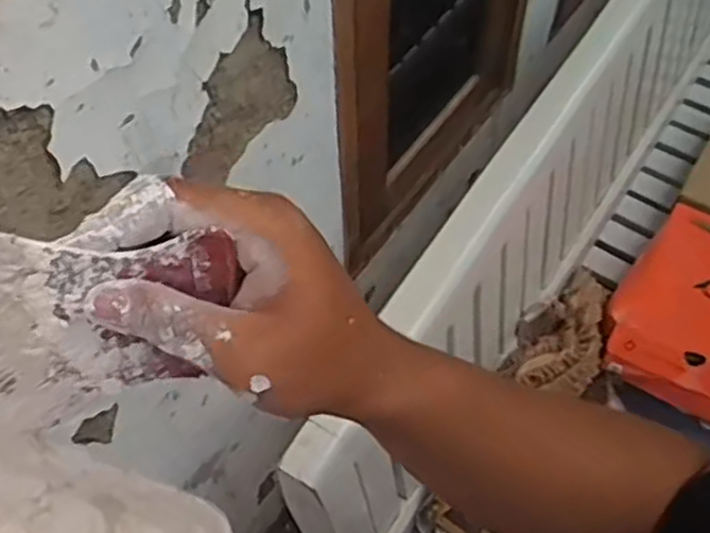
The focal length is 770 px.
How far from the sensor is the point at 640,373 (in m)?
1.069

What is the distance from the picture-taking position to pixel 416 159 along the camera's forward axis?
113.3 cm

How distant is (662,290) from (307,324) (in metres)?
0.944

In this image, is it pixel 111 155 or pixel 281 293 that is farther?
pixel 111 155

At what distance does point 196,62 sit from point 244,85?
0.270 feet

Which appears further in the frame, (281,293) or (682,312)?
(682,312)

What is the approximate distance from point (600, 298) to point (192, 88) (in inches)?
30.72

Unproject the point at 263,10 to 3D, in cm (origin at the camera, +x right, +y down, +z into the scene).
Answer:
(-7.3, -20.5, 60.8)

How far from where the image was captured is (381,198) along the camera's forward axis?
1.082 m

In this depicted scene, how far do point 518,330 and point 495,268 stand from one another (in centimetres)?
21.3

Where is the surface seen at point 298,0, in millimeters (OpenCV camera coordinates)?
(-48, -227, 651)

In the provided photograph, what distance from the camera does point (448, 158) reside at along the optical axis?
1.238 metres

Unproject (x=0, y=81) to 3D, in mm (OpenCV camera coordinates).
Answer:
(-202, -106, 431)

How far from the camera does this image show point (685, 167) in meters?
1.457

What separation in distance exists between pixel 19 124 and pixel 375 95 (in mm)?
495

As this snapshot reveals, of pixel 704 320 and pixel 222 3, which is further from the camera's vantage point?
pixel 704 320

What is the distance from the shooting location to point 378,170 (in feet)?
3.373

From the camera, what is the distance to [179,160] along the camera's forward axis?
1.994 ft

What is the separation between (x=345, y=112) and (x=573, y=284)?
20.94 inches

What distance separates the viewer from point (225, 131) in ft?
2.150

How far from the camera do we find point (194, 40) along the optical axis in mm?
554

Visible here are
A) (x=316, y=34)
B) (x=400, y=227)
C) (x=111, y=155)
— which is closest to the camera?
(x=111, y=155)

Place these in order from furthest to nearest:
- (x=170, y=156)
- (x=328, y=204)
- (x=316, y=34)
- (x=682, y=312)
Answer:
(x=682, y=312) > (x=328, y=204) > (x=316, y=34) > (x=170, y=156)
